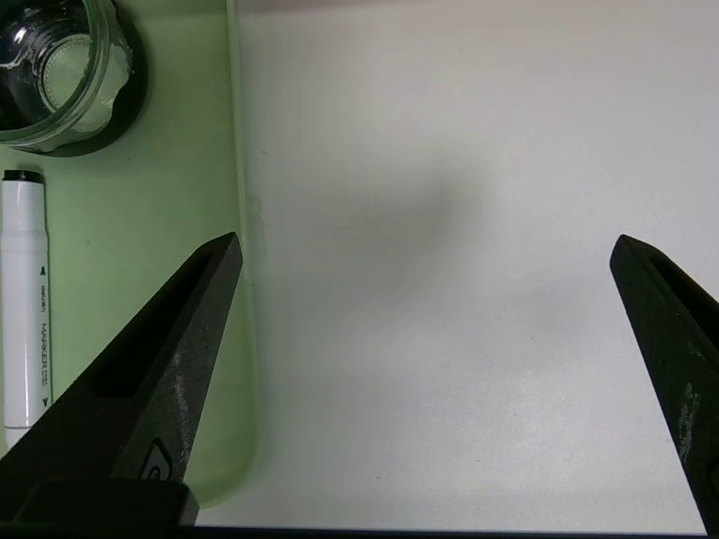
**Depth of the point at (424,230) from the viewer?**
around 8.9 in

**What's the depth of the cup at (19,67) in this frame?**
around 8.5 in

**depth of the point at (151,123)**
around 9.1 in

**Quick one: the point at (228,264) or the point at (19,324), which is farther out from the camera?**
the point at (19,324)

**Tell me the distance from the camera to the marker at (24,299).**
around 8.8 in

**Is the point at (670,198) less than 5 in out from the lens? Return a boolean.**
false

